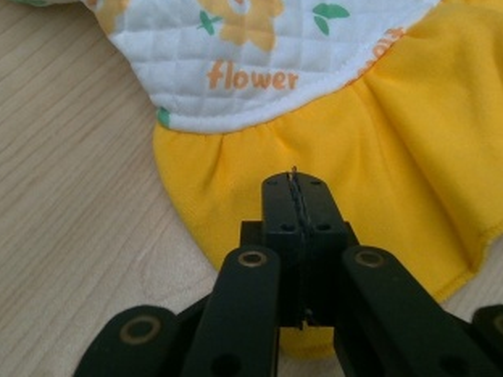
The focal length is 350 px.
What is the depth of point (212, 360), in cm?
4.8
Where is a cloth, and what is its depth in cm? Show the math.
Pixel: (440, 142)
Endpoints: (369, 64), (463, 282)
Span in the image = sqrt((463 - 369)^2 + (282 - 64)^2) = 237 px
Physical span: about 7.4 cm
Distance from the camera = focal length * physical span / span in the image = 350 * 7.4 / 237 = 10.9 cm
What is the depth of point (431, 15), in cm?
12.7
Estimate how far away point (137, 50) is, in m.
0.10
